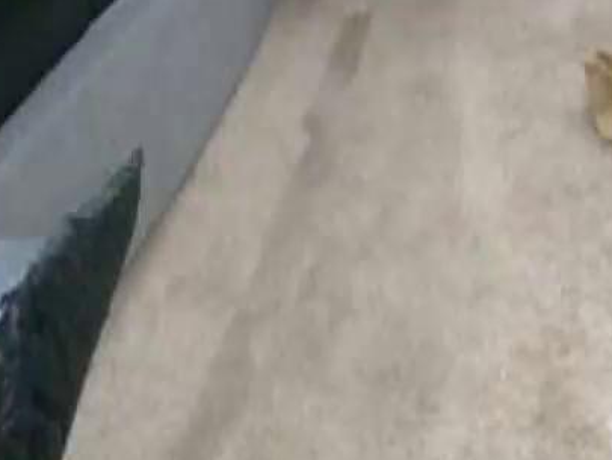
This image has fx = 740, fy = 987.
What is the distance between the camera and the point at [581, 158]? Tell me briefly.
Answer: The point at [581, 158] sits about 819 mm away.
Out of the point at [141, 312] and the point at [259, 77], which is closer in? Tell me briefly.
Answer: Pretty sure it's the point at [141, 312].
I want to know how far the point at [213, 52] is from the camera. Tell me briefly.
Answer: The depth is 987 mm.
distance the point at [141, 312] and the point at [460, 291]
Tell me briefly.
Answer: That's roughly 313 mm.
